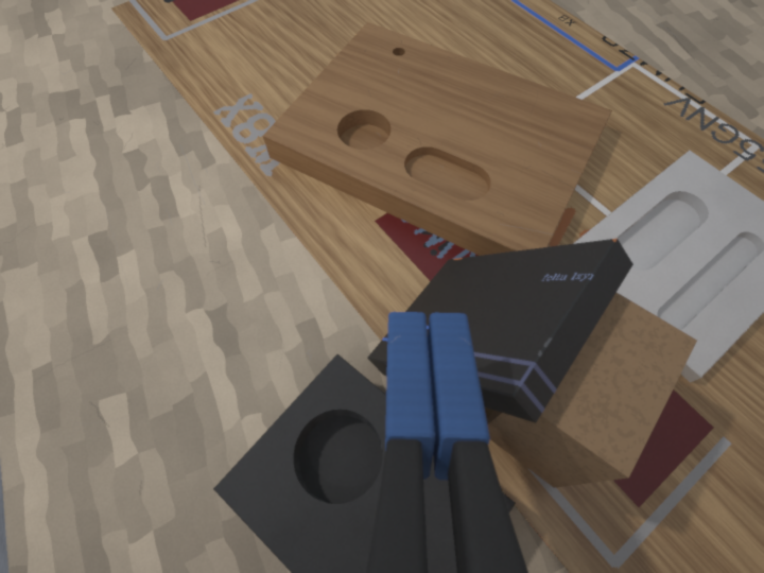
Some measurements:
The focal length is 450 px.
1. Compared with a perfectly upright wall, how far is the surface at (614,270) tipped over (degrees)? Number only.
53
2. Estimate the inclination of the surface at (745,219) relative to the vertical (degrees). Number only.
90
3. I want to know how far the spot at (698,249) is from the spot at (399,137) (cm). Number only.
15.5
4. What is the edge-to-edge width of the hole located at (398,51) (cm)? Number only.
0.8
